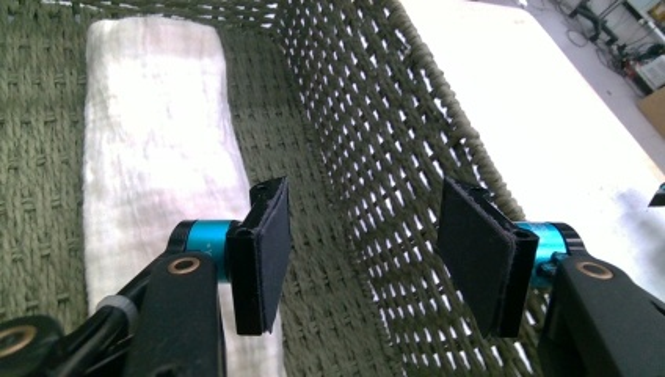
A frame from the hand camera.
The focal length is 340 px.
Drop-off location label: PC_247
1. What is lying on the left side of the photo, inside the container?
A folded white cloth
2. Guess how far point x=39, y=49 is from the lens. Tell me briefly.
Looks like 20.0 cm.
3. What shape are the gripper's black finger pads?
The finger pads are flat and roughly rectangular.
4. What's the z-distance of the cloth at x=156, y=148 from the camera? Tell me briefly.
I'd say 17.1 cm.
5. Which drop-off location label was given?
PC_247
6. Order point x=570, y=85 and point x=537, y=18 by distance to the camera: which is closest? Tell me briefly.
Looks like point x=570, y=85.
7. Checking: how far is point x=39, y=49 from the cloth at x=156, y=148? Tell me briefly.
Straight line: 10.9 cm.
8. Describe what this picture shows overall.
A gripper with two black fingers and blue bands is open over a dark green woven basket. A folded piece of white fabric lies inside the basket. To the right there is a bright white surface, with the floor and some clutter beyond it.
